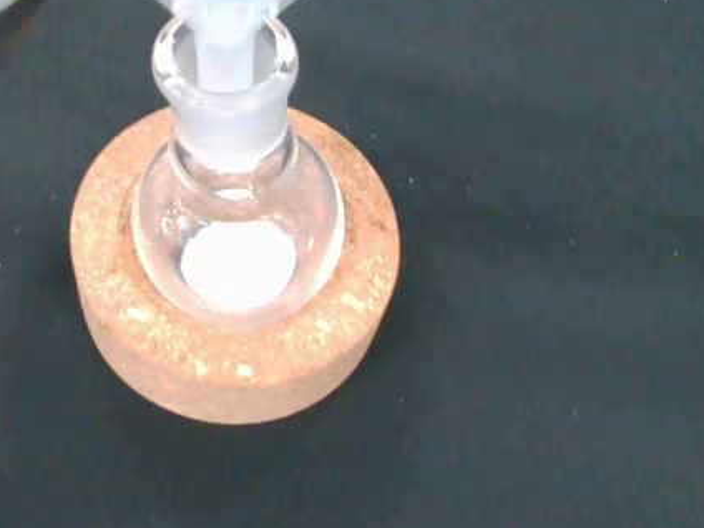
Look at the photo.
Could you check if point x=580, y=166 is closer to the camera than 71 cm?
yes

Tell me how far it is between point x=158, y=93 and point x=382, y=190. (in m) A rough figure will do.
approx. 0.08 m

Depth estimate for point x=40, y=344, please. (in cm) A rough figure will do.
approx. 25 cm

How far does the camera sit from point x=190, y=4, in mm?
approx. 171 mm

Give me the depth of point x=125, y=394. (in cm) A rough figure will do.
approx. 25 cm

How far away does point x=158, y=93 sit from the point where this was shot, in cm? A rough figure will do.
approx. 29 cm

